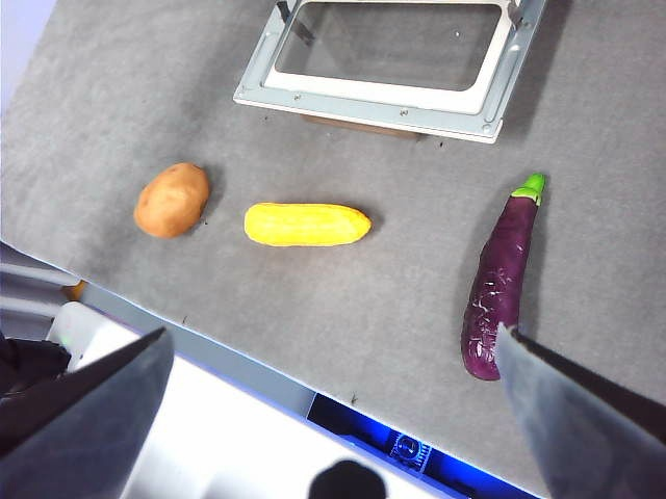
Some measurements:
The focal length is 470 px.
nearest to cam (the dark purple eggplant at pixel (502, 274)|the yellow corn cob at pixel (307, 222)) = The dark purple eggplant.
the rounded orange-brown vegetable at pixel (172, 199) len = 4 inches.
